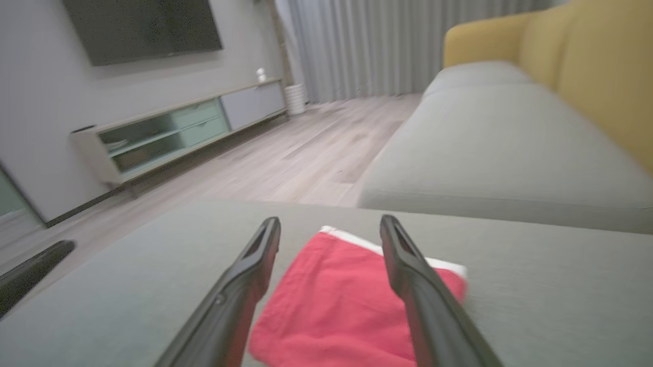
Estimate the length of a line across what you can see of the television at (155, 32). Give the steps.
Physical span ≈ 112.7 cm
Opposite edges: (77, 32), (218, 32)
Span in the image = 218 - 77 = 141 px
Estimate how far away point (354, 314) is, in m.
0.207
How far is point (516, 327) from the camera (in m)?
0.214
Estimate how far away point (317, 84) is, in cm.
377.7
